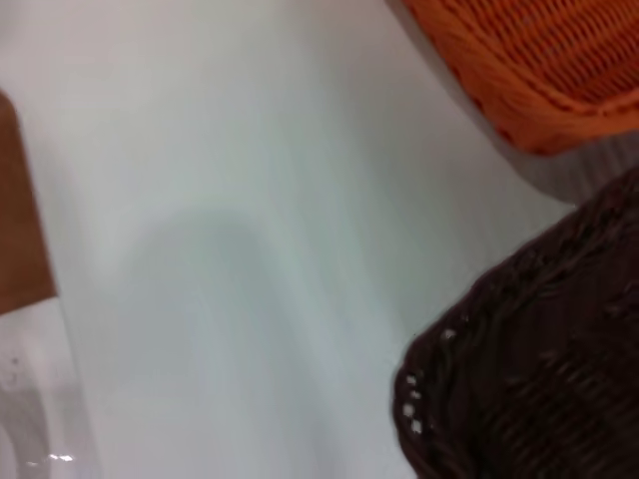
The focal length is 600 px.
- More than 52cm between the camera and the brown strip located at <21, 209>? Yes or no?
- No.
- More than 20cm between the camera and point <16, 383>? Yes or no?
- Yes.
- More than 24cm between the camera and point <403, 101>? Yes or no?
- Yes.
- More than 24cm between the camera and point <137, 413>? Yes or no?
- Yes.
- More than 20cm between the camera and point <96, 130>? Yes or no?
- Yes.
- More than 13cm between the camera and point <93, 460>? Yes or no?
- Yes.
